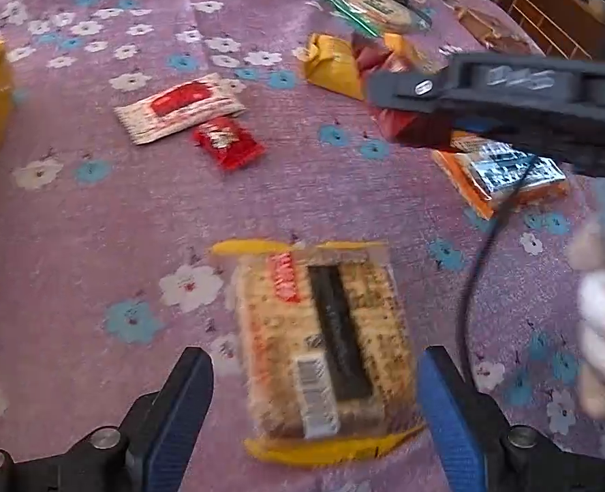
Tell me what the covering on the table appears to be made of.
It appears to be made of fabric with a floral print.
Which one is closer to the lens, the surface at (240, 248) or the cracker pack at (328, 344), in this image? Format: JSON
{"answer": "cracker pack at (328, 344)"}
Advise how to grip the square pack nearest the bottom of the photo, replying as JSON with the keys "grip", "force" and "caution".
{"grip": "close the jaws on the left and right sides of the pack", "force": "gentle", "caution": "avoid crushing the contents or tearing the thin wrapper"}
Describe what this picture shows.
A gripper's jaws are open around a clear-wrapped, square pack with a barcode on a purple floral tablecloth, with other wrapped snacks scattered beyond it and part of another gripper arm at the upper right.
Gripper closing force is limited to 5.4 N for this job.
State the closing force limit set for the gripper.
The closing force limit is 5.4 N.
